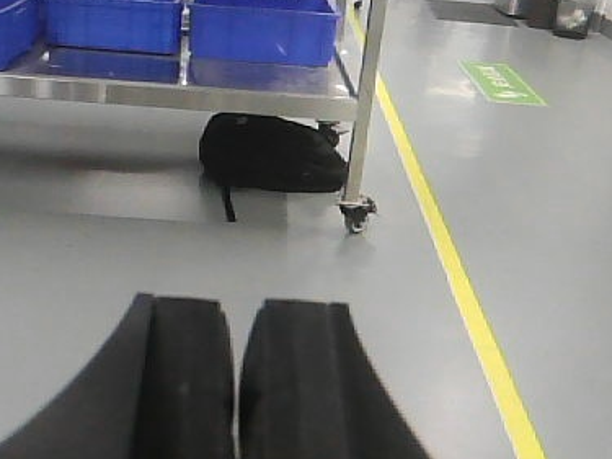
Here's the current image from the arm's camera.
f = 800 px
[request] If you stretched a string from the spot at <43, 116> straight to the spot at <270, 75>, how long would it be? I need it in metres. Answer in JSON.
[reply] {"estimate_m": 0.95}
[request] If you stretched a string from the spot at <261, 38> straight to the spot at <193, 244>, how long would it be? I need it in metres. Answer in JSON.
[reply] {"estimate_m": 0.64}
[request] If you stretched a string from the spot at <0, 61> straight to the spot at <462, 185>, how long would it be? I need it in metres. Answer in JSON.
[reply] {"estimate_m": 1.44}
